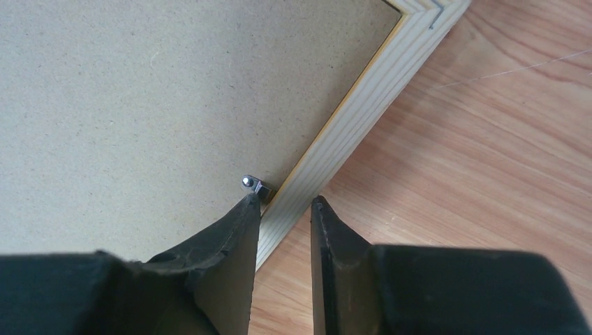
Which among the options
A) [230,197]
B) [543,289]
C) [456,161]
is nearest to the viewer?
[543,289]

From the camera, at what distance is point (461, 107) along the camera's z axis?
12.5 cm

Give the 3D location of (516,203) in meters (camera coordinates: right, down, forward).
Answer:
(0.108, 0.018, 0.143)

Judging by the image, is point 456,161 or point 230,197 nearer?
point 456,161

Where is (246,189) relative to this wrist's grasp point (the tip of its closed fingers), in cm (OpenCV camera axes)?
(-1.8, -0.6, 0.6)

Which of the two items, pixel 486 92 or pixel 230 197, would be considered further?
pixel 230 197

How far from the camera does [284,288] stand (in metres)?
0.198

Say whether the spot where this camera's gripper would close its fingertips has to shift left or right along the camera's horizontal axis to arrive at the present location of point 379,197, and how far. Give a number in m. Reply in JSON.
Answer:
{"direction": "right", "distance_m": 0.050}

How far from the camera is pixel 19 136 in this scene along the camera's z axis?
15.7cm

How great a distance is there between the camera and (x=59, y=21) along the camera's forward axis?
12.4 centimetres

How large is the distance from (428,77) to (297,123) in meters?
0.058

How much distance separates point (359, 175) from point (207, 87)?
0.083 metres

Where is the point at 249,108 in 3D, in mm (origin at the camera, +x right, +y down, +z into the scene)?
(-19, -25, 133)

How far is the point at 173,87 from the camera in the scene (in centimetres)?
13.2

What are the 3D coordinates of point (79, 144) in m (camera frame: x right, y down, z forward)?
(-0.111, -0.011, 0.154)

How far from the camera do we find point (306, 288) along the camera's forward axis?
19.5 centimetres

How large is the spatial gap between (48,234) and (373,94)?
216mm

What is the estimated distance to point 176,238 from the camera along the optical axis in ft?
0.587

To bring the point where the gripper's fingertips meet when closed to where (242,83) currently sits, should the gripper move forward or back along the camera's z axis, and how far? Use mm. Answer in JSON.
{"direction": "back", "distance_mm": 22}

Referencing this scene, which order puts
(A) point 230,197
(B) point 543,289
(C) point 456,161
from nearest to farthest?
1. (B) point 543,289
2. (C) point 456,161
3. (A) point 230,197

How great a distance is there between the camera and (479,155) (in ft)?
0.441

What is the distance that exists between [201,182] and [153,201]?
0.110 ft

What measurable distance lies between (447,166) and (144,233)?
0.172 metres

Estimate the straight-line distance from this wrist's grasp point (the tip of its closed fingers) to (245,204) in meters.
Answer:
0.027

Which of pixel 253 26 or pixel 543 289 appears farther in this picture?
pixel 253 26

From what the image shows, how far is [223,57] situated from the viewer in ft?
0.404

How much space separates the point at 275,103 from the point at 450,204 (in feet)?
0.326
